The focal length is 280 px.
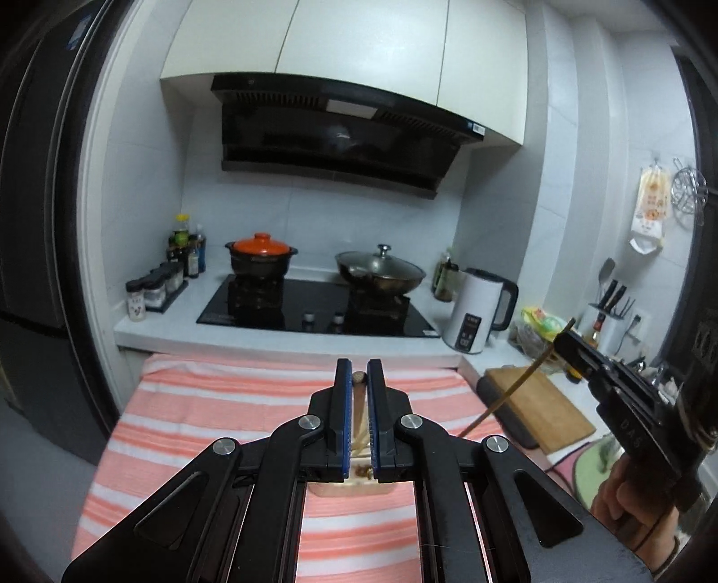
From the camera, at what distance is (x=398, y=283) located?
870 millimetres

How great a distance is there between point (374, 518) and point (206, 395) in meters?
0.427

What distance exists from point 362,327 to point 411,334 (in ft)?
0.513

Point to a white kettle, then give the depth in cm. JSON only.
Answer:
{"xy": [478, 309], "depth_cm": 75.4}

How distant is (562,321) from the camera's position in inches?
31.33

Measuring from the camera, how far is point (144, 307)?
2.070ft

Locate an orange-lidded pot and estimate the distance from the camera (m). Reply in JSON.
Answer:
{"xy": [261, 257], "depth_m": 0.807}

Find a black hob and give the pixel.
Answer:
(314,309)

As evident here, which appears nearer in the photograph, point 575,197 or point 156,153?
point 156,153

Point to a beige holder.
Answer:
(349, 486)

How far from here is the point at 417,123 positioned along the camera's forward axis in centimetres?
77.0

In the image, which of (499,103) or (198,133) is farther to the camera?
(198,133)

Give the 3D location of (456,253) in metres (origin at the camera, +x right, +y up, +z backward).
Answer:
(0.476, 0.207, -1.261)

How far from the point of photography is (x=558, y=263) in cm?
85.8

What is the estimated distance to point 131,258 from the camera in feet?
2.069

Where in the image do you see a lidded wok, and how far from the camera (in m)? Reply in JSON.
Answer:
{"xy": [381, 269], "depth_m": 0.921}

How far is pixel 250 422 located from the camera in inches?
19.31

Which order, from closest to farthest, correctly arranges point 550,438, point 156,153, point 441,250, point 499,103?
point 550,438
point 156,153
point 499,103
point 441,250

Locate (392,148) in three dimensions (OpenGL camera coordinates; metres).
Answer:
(0.134, 0.549, -0.918)

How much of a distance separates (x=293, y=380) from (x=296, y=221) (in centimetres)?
72.4

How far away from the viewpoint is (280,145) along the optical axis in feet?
2.817

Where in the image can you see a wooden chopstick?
(359, 403)

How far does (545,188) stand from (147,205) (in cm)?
133.6
